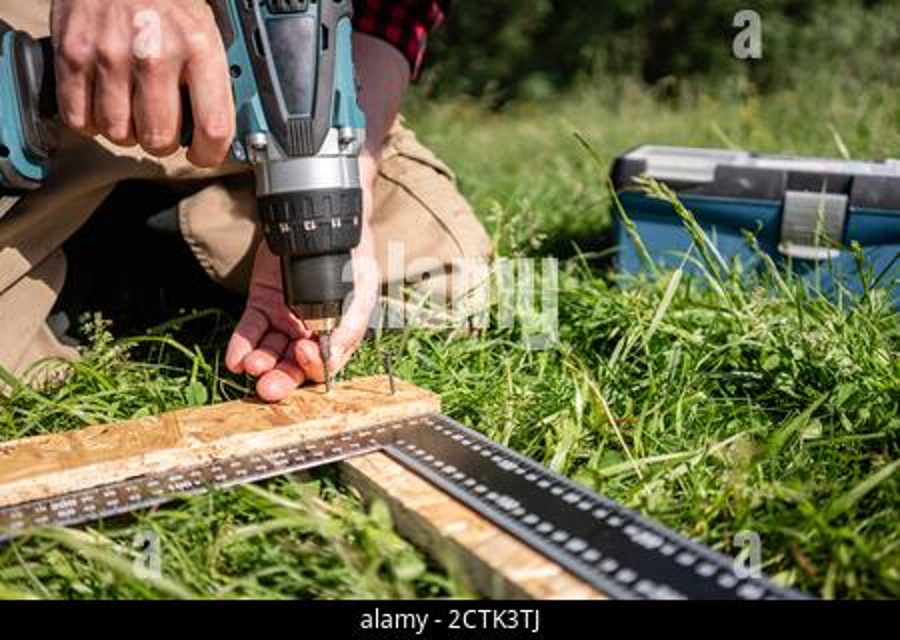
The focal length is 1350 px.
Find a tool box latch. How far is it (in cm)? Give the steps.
Pixel: (813, 225)
Opposite edges: (795, 257), (831, 195)
Span in pixels = √((831 - 795)² + (257 - 195)²) = 72 px
Real span ≈ 5.3 cm
Distance = focal length · real span / span in pixels = 1350 · 5.3 / 72 = 99.4 cm
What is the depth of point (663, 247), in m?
1.06
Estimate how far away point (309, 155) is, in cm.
75.8
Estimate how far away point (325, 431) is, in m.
0.77
